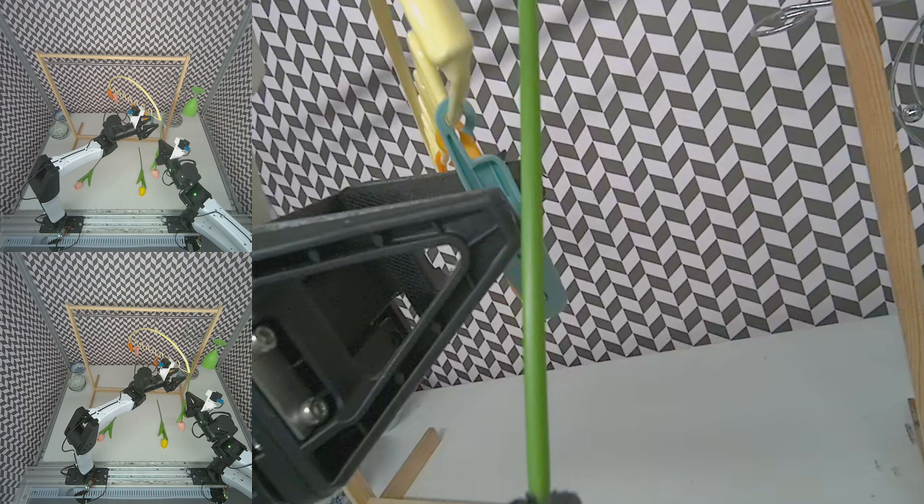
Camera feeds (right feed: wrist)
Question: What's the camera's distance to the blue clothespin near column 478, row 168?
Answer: 13.5 cm

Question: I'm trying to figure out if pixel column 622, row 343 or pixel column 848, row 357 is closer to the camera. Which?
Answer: Pixel column 848, row 357

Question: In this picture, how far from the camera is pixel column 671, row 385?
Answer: 60.0 cm

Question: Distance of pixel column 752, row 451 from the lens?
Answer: 48.7 cm

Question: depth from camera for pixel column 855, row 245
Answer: 55.3 cm

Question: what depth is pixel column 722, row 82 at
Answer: 51.4 cm

